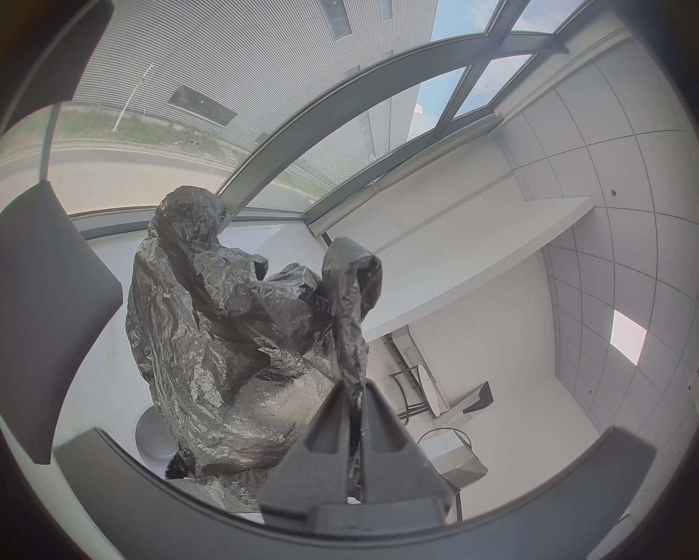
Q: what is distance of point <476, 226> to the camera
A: 2.19 m
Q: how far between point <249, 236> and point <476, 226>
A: 2.65 m
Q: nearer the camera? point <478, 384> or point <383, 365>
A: point <383, 365>
